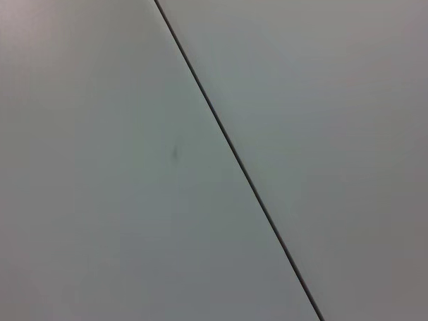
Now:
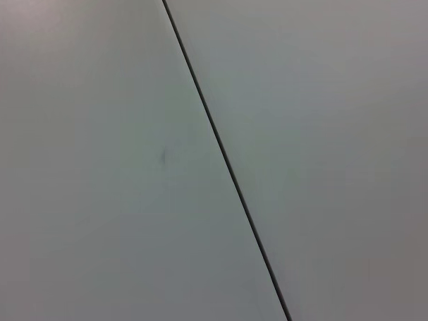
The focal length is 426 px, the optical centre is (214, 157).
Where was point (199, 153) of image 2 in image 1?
[208, 150]
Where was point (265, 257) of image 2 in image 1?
[284, 247]
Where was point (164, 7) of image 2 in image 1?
[157, 7]
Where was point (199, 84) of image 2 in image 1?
[201, 81]
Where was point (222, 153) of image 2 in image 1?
[231, 148]
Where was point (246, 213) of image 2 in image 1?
[261, 205]
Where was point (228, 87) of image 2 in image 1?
[229, 81]
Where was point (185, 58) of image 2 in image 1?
[184, 57]
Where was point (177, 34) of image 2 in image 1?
[172, 33]
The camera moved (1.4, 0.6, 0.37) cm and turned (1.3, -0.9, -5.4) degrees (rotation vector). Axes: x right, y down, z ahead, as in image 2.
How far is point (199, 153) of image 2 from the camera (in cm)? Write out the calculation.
In image 1: (208, 150)
Lens distortion: small
Without the rotation = (208, 150) rotated by (-1.3, 0.9, 5.4) degrees = (215, 159)
Disparity in x = 215 − 199 = 16 px
Pixels from centre = 215 − 214 = 1 px
Depth = (focal length × move right − pixels from centre × move ahead) ÷ disparity = (426 × 1.4 − 1 × 0.37) ÷ 16 = (596.4 − 0.37) ÷ 16 = 596.03 ÷ 16 = 37.3 cm
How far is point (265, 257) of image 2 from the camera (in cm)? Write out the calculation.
In image 1: (284, 247)
Lens distortion: small
Without the rotation = (284, 247) rotated by (-1.3, 0.9, 5.4) degrees = (282, 264)
Disparity in x = 282 − 265 = 17 px
Pixels from centre = 282 − 214 = 68 px
Depth = (focal length × move right − pixels from centre × move ahead) ÷ disparity = (426 × 1.4 − 68 × 0.37) ÷ 17 = (596.4 − 25.16) ÷ 17 = 571.24 ÷ 17 = 33.6 cm
